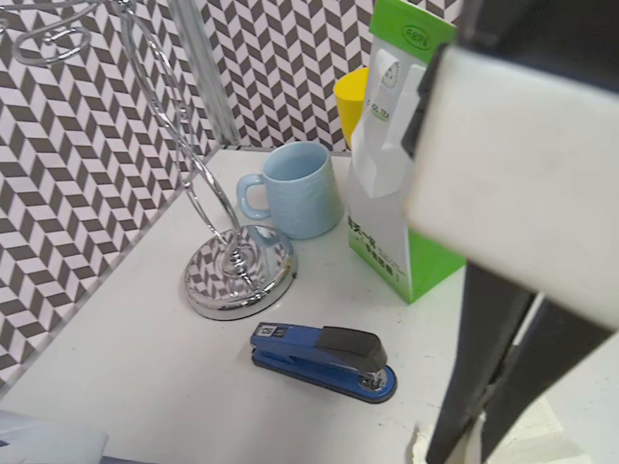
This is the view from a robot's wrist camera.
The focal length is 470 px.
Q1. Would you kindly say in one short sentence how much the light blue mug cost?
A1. I can't tell the mug's price from the photo.

Q2. Set the gripper width for the dark blue stapler at (326, 357): how wide is it? I need it in centimeters. Answer in JSON.
A2. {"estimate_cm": 6}

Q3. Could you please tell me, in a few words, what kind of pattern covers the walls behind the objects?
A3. A geometric zigzag pattern

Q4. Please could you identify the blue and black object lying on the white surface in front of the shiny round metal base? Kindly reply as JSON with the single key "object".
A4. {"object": "stapler"}

